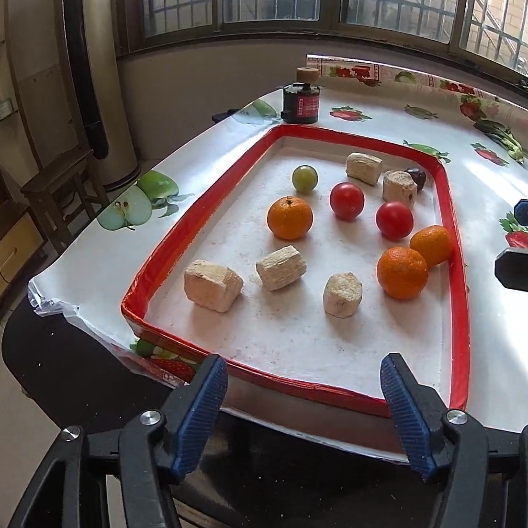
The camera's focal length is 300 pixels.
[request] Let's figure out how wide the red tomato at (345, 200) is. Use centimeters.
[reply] 2.9 cm
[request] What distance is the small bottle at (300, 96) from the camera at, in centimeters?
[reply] 38.1 cm
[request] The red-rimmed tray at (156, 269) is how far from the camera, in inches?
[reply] 7.2 in
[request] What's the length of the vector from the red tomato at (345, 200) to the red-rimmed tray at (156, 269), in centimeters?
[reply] 15.7 cm
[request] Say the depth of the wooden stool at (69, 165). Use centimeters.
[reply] 98.3 cm
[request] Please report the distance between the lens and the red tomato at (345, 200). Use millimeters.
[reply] 238 mm
